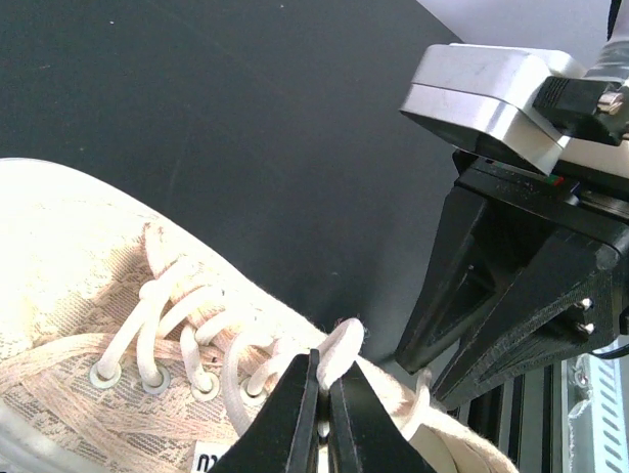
1. i need the depth for the spot at pixel column 305, row 183
272 millimeters.
2. Which sits closer to the camera, the spot at pixel column 172, row 191 or the spot at pixel column 585, row 206, in this frame?
The spot at pixel column 585, row 206.
3. Based on this photo, what's the distance between the spot at pixel column 172, row 191 and the spot at pixel column 120, row 459?
138 millimeters.
4. which is deeper the spot at pixel column 449, row 92 or the spot at pixel column 312, row 20
The spot at pixel column 312, row 20.
5. How far away from the viewer does the spot at pixel column 120, row 459 sit?
119 millimeters.
6. how far away is the spot at pixel column 305, row 183 from the spot at pixel column 583, row 268
178 millimeters.
7. How far away from the viewer does the spot at pixel column 583, row 268 sit?
128 millimeters.
8. Length of the straight line joining the spot at pixel column 585, row 206 and the spot at pixel column 449, row 92?
71 millimeters.
